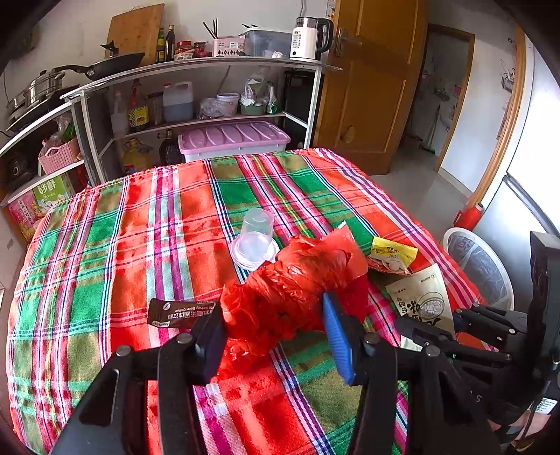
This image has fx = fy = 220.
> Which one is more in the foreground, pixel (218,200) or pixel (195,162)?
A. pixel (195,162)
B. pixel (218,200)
B
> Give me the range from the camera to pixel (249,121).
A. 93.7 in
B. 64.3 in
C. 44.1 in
C
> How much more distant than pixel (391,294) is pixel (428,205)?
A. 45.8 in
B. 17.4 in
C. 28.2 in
A
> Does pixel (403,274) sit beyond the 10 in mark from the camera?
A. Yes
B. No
B
